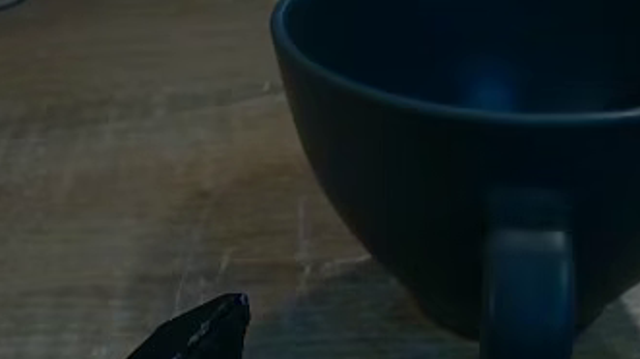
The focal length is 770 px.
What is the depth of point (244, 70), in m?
0.301
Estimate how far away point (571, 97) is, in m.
0.193
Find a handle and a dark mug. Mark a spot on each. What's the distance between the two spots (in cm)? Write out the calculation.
Handle: pixel (528, 261), depth ~ 10.4 cm
Dark mug: pixel (524, 155), depth ~ 11.1 cm
Difference across the image ~ 1.5 cm
Depth difference = 11.1 - 10.4 = 0.7 cm
Straight-line distance = sqrt(difference across the image**2 + depth difference**2) = sqrt(1.5**2 + 0.7**2) = 1.7 cm
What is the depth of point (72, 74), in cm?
30.3
